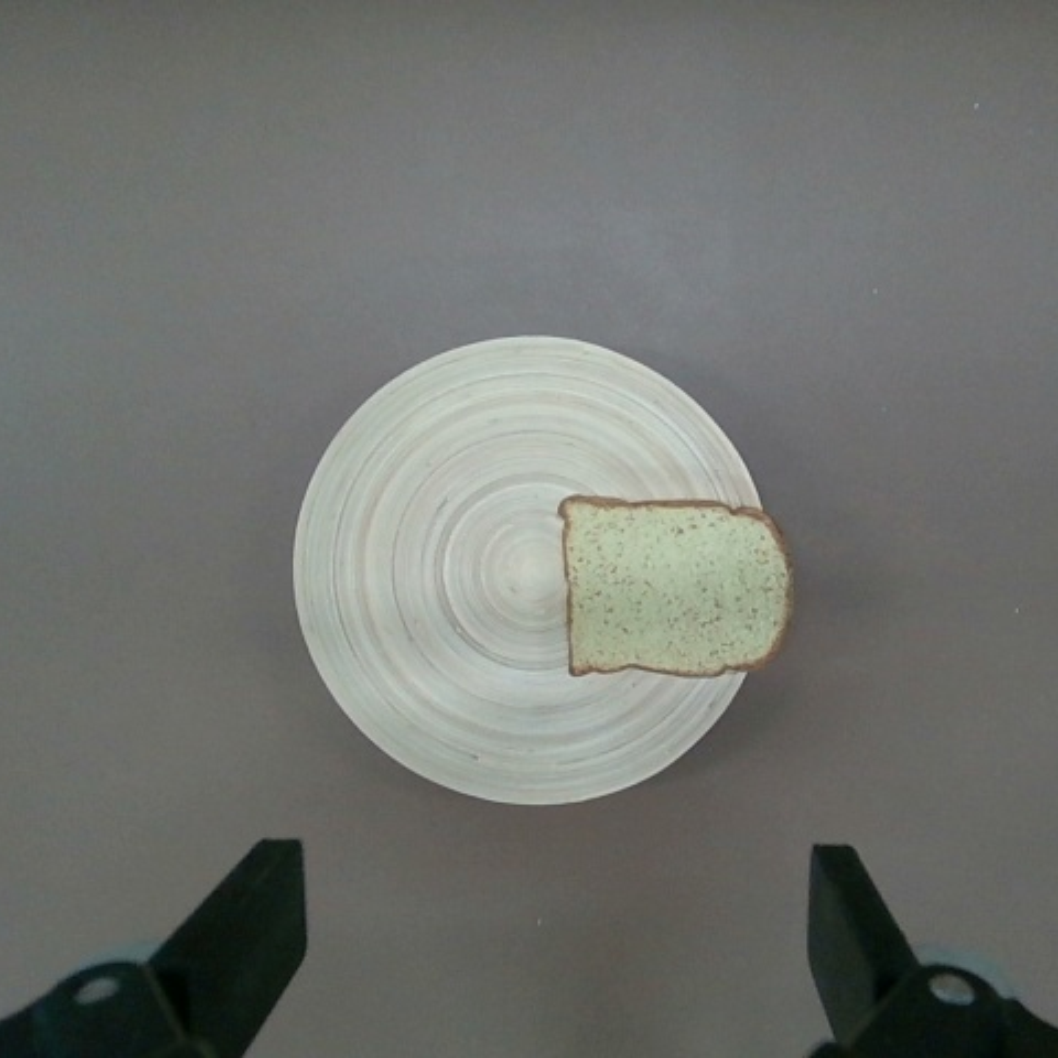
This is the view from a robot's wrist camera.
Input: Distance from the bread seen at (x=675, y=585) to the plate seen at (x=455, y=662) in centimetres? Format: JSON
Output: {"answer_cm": 15.9}
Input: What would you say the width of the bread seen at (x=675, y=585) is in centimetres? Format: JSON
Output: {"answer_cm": 14.2}
